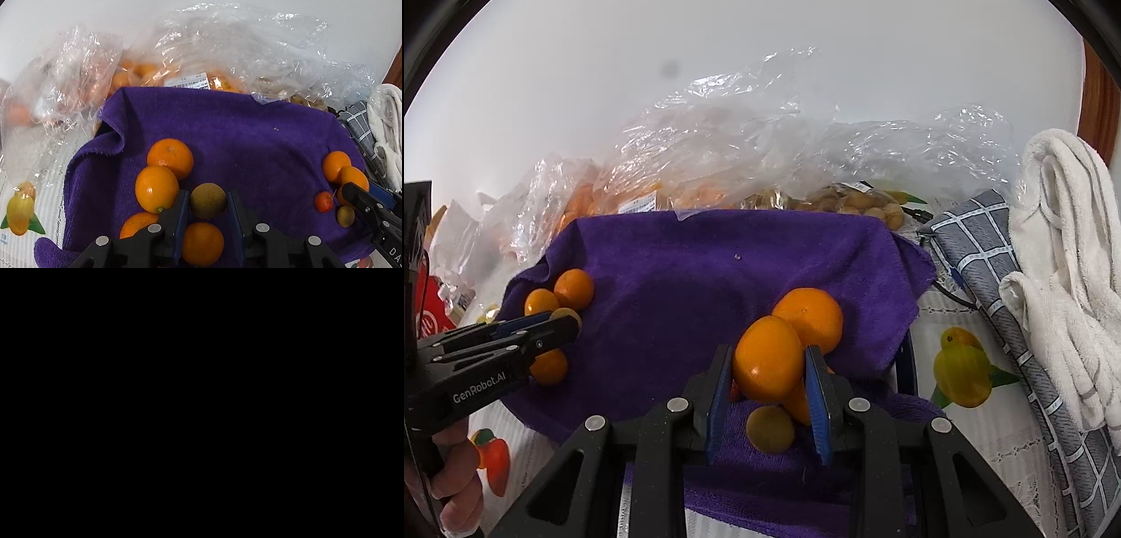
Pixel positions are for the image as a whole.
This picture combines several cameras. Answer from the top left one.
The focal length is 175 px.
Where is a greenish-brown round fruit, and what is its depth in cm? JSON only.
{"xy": [207, 200], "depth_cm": 11.1}
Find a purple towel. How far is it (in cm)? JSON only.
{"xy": [238, 135], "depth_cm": 20.5}
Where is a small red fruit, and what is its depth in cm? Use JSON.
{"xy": [323, 201], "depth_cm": 14.7}
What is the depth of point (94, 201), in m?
0.11
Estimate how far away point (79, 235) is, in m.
0.08
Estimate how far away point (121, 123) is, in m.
0.15
